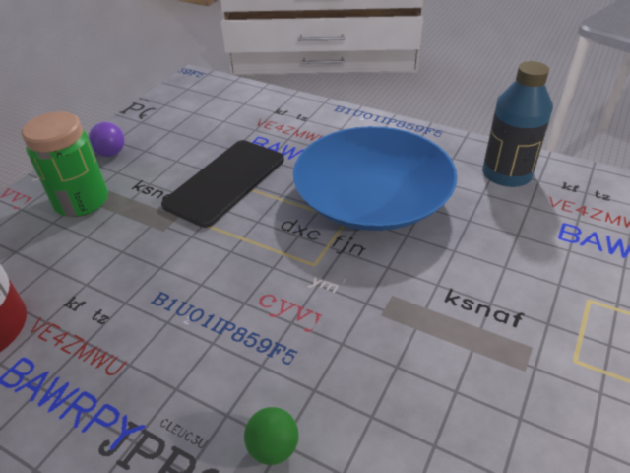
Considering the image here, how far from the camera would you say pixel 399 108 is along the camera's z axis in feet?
6.432

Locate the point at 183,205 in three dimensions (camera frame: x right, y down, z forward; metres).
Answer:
(-0.146, -0.034, 0.611)

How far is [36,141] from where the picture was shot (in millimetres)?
545

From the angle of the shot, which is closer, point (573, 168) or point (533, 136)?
point (533, 136)

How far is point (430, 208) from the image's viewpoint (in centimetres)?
57.6

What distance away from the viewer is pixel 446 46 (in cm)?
230.6

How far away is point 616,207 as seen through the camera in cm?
59.7

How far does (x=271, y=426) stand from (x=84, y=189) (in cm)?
35.2

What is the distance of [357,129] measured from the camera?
654 millimetres

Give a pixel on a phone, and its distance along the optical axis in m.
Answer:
[222, 183], 0.637 m

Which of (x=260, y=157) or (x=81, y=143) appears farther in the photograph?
(x=260, y=157)

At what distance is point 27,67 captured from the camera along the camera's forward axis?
2299 mm

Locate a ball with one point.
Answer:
[271,436]

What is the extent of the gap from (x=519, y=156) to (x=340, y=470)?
1.258 ft

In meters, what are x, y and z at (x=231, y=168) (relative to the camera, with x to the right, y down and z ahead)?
(-0.099, -0.082, 0.659)

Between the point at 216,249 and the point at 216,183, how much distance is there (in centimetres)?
10.1

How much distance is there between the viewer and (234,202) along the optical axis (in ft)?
2.023

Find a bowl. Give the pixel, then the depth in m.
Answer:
[374,177], 0.643 m

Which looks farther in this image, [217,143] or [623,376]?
[217,143]

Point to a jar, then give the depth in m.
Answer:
(65, 164), 0.564 m

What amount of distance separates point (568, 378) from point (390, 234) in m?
0.217
